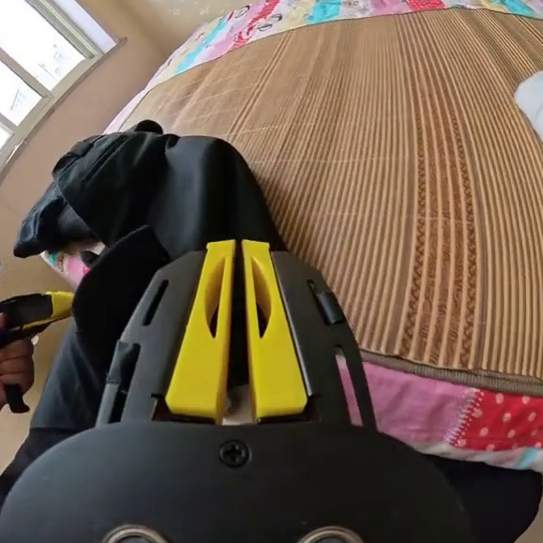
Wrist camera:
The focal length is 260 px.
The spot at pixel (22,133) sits 35 inches from the camera.
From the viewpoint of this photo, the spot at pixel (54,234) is 20 inches away.
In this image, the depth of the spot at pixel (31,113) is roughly 35 inches.
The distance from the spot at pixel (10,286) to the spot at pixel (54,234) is 42 inches.
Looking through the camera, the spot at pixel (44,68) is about 34 inches away.
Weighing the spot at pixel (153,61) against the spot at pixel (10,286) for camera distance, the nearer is the spot at pixel (10,286).
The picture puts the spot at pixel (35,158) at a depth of 38 inches.
